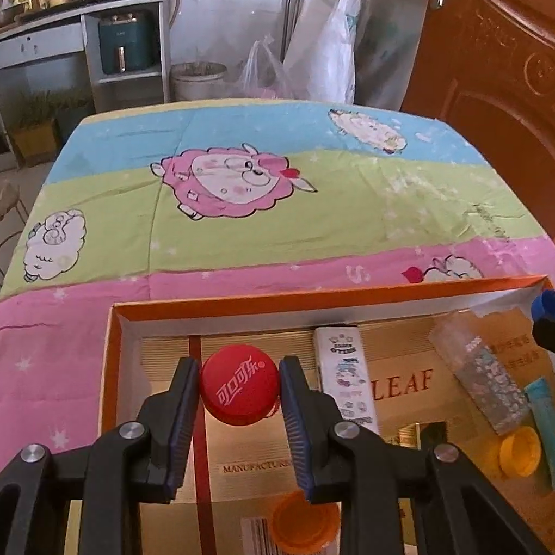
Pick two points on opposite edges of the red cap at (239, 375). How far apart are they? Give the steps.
Physical size ≈ 2.9 cm
Edges: (239, 344), (239, 425)
Size in the image = 425 - 344 = 81 px
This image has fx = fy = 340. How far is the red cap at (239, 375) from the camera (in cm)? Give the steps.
Distance from the camera = focal length * physical size / size in the image = 340 * 2.9 / 81 = 12.2 cm
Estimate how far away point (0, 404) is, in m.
0.141
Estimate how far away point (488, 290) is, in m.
0.176
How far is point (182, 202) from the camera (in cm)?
24.8
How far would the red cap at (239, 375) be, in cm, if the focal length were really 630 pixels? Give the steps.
Distance from the camera = focal length * physical size / size in the image = 630 * 2.9 / 81 = 22.6 cm
